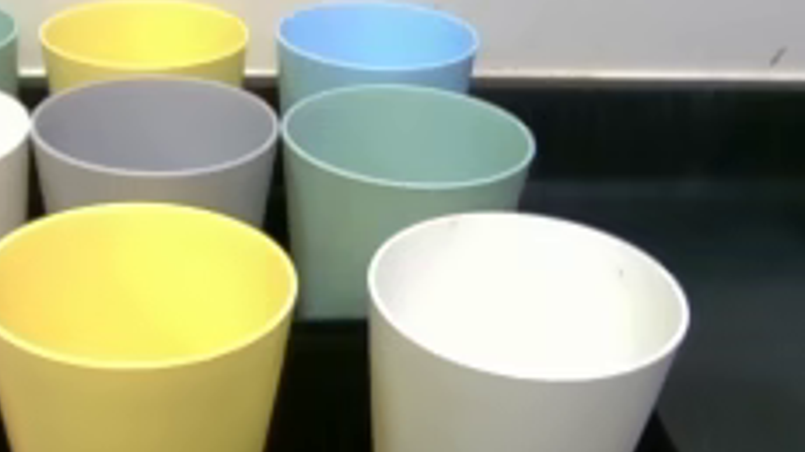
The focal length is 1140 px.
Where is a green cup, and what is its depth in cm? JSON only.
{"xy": [400, 152], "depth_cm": 36.7}
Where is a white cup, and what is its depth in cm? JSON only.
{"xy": [526, 310], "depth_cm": 30.2}
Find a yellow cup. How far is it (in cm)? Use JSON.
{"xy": [131, 292], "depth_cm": 29.9}
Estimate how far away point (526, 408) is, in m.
0.249
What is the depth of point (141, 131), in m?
0.369
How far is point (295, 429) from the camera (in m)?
0.340
